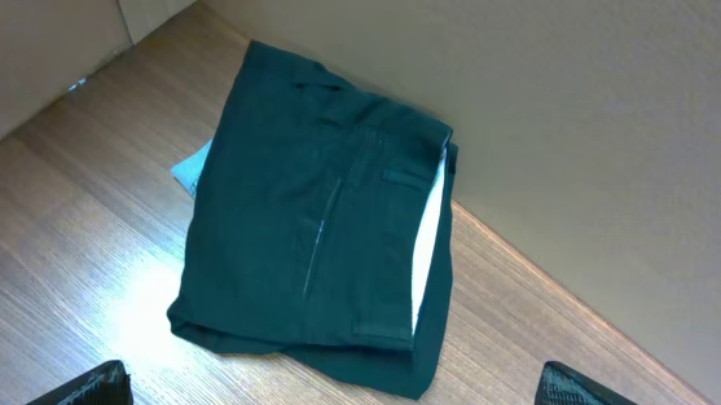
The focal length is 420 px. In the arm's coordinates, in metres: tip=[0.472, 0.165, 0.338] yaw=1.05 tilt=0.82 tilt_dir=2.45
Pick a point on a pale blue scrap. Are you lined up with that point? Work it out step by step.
Pale blue scrap: pixel (188, 170)
Where the gripper would land, going straight down: (271, 383)
Error right in the picture ≈ -0.105 m
Error up in the picture ≈ 0.218 m
Picture right, in the arm's axes = (cos(yaw), sin(yaw)) = (cos(1.05), sin(1.05)) = (0.498, 0.867)
Picture up, in the arm's axes = (-sin(yaw), cos(yaw)) = (-0.867, 0.498)
Move = error right × picture right + error up × picture up = -0.105 × (0.498, 0.867) + 0.218 × (-0.867, 0.498) = (-0.241, 0.018) m
Goal = tip + move = (0.472, 0.165) + (-0.241, 0.018) = (0.231, 0.183) m
Distance to move = √((-0.241)² + 0.018²) = 0.242 m
Lined up (within 0.02 m)? 0.242 ≥ 0.02, so no
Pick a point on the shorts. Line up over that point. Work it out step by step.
Shorts: pixel (312, 220)
Where the gripper would land, going straight down: (271, 383)
Error right in the picture ≈ 0.027 m
Error up in the picture ≈ 0.148 m
Picture right, in the arm's axes = (cos(yaw), sin(yaw)) = (cos(1.05), sin(1.05)) = (0.498, 0.867)
Picture up, in the arm's axes = (-sin(yaw), cos(yaw)) = (-0.867, 0.498)
Move = error right × picture right + error up × picture up = 0.027 × (0.498, 0.867) + 0.148 × (-0.867, 0.498) = (-0.115, 0.097) m
Goal = tip + move = (0.472, 0.165) + (-0.115, 0.097) = (0.357, 0.262) m
Distance to move = √((-0.115)² + 0.097²) = 0.150 m
Lined up before moving (within 0.02 m)? 0.150 ≥ 0.02, so no
